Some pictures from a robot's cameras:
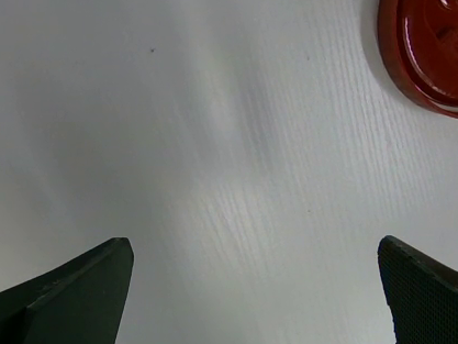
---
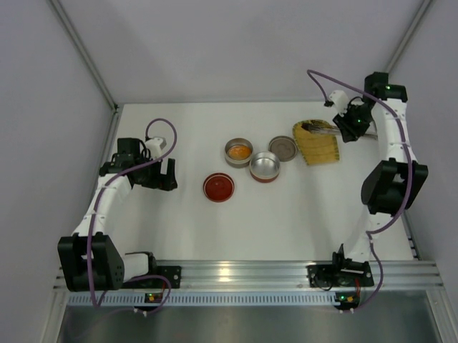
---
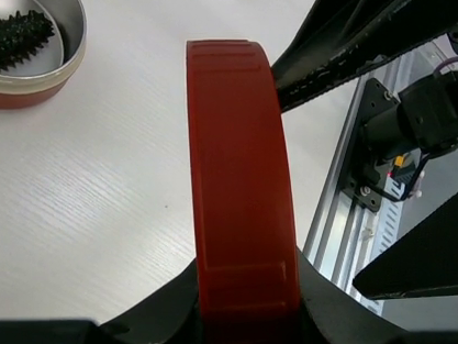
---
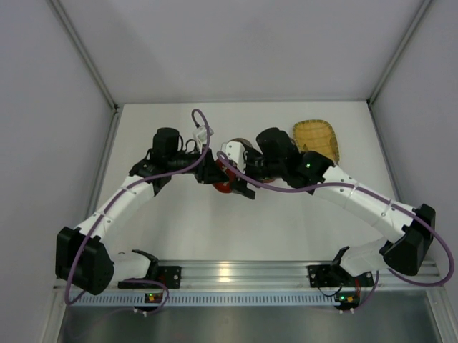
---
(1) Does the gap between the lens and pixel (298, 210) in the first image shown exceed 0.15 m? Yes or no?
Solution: yes
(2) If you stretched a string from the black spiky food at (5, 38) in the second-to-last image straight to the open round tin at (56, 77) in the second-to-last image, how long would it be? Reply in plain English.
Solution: The open round tin at (56, 77) in the second-to-last image lies at a distance from the black spiky food at (5, 38) in the second-to-last image of about 0.046 m.
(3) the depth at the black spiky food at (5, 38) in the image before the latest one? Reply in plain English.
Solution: The camera is separated from the black spiky food at (5, 38) in the image before the latest one by 0.315 m.
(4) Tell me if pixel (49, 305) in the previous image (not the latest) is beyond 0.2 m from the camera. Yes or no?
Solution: yes
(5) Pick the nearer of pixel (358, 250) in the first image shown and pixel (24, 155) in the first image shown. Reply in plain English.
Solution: Comparing how far pixel (358, 250) in the first image shown and pixel (24, 155) in the first image shown are from the camera, the nearer is pixel (24, 155) in the first image shown.
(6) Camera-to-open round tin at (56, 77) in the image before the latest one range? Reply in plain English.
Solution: The range from the camera to the open round tin at (56, 77) in the image before the latest one is 0.313 m.
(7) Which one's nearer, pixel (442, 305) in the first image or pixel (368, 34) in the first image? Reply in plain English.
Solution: Looking at pixel (442, 305) in the first image and pixel (368, 34) in the first image, what sits nearer the lens is pixel (442, 305) in the first image.
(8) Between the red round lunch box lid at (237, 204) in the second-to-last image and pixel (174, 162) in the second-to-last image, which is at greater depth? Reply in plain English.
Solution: Of the red round lunch box lid at (237, 204) in the second-to-last image and pixel (174, 162) in the second-to-last image, the one sitting further away is pixel (174, 162) in the second-to-last image.
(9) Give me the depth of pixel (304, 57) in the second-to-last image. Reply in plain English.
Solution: As far as I can tell, pixel (304, 57) in the second-to-last image is 0.122 m from the camera.
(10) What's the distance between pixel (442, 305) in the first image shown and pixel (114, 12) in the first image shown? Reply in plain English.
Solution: Taking depth into account, pixel (442, 305) in the first image shown and pixel (114, 12) in the first image shown are 0.202 m apart.
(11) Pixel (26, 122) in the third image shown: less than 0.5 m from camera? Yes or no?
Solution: yes
